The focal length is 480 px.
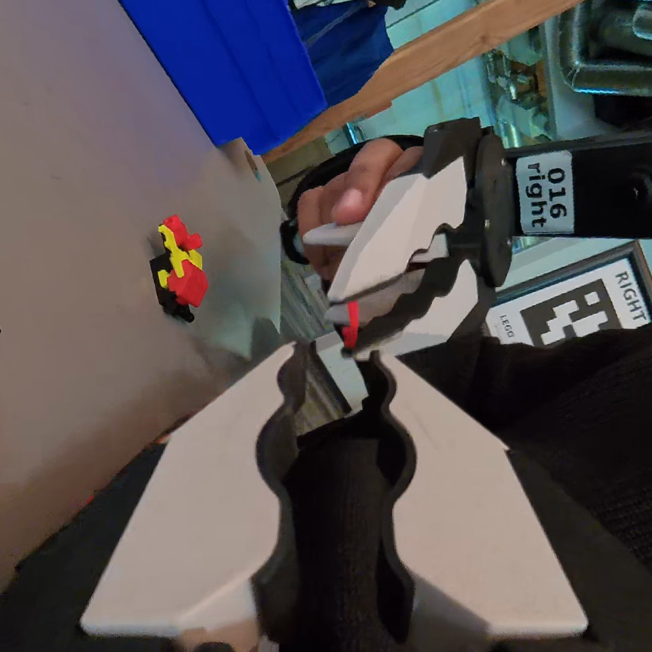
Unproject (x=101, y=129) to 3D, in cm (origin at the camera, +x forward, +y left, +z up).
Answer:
(26.1, 10.9, 9.3)

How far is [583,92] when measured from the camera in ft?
12.171

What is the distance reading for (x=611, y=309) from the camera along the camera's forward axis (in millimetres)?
859

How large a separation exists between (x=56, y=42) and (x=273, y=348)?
205 millimetres

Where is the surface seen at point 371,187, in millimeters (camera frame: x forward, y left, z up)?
(222, -21, 58)

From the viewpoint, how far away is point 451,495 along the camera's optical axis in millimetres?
79

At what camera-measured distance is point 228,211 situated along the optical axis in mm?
407

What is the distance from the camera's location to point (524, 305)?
896 mm

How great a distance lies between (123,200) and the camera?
0.818 ft

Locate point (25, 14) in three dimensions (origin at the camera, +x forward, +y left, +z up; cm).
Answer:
(24.1, 12.9, 13.2)

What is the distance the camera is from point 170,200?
0.304 m

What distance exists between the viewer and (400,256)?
0.557 ft

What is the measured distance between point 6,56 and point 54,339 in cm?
12.4

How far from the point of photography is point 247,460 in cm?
8.8
